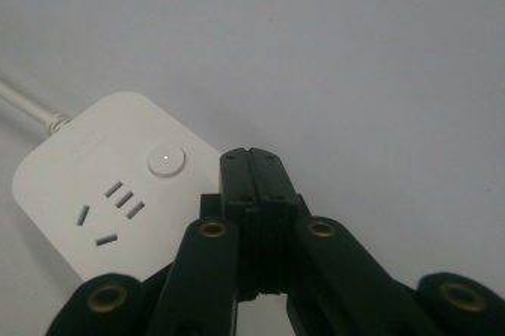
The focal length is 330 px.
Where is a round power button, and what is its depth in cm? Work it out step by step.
Position in the image: (165, 160)
Edges: (148, 159), (184, 159)
Span in pixels = 184 - 148 = 36 px
Actual span ≈ 1.4 cm
Depth = focal length * actual span / span in pixels = 330 * 1.4 / 36 = 12.8 cm
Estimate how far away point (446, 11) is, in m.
0.216
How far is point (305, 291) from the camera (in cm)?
6.5
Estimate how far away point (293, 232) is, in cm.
7.1
